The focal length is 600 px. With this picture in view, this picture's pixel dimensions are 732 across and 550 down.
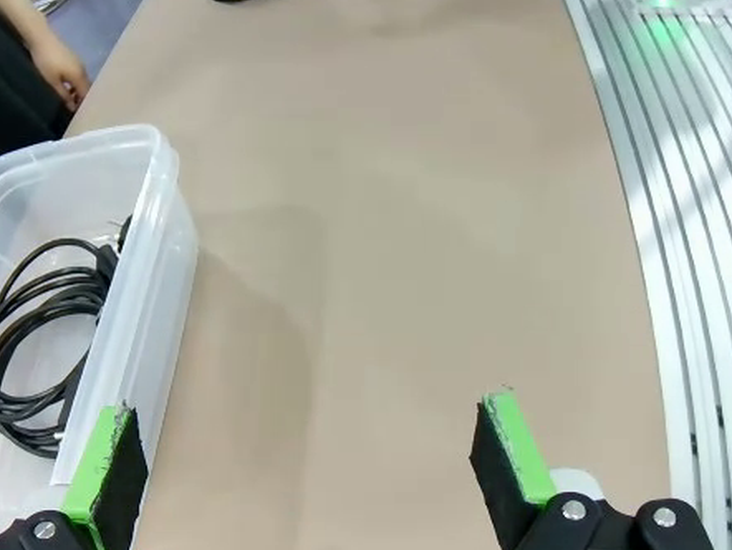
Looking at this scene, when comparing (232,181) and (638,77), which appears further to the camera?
(638,77)

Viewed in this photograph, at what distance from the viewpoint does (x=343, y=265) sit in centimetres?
46.3

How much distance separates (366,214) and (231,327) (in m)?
0.142

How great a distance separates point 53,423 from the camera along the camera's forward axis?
0.419 meters

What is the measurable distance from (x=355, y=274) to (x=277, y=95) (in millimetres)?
250

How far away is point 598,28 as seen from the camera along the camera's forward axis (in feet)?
2.627

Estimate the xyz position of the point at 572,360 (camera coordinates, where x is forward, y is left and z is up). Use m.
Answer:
(0.385, -0.139, -0.057)

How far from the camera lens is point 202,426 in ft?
1.335

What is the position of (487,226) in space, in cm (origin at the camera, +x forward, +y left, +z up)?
(45.9, -9.5, 3.7)

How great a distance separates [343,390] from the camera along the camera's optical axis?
15.90 inches

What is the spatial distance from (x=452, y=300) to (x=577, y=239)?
0.355ft

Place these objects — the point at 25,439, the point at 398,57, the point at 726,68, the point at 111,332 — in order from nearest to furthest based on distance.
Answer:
1. the point at 111,332
2. the point at 25,439
3. the point at 398,57
4. the point at 726,68

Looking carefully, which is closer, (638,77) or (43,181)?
(43,181)

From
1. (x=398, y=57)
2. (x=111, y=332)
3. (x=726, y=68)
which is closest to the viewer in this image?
(x=111, y=332)

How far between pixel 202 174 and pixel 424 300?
0.849ft

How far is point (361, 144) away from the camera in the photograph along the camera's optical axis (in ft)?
1.756

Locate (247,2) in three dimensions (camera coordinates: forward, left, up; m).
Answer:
(0.736, 0.153, 0.365)

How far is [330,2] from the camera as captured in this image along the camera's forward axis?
2.275 ft

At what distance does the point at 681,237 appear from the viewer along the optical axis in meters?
0.583

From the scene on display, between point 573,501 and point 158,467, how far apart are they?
36.1cm

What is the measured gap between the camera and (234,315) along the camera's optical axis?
0.455m

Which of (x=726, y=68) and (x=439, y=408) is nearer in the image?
(x=439, y=408)

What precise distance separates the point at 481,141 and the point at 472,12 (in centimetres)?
21.4
